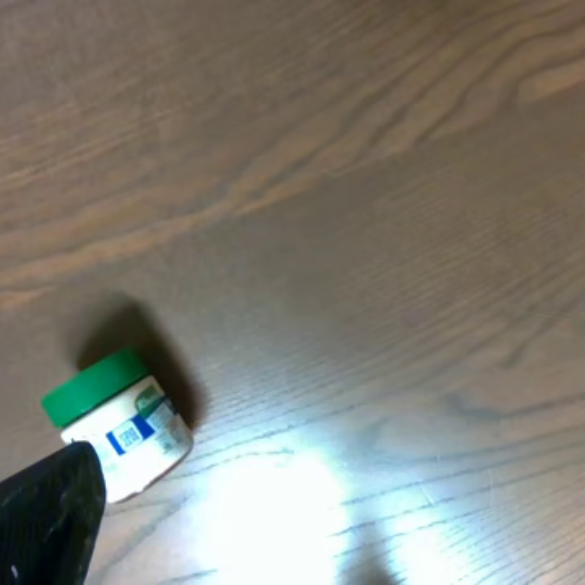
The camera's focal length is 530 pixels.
If you faced the camera, which of your ears, left or right, would be nearer to the green lid?
(1) left (2) right
(2) right

Say the jar is blown rightward. Does it drift toward the edge or the middle of the image?
(1) the middle (2) the edge
(1) the middle

Is the pixel column number of the jar higher than that of the image's centre column?
(1) no (2) yes
(1) no

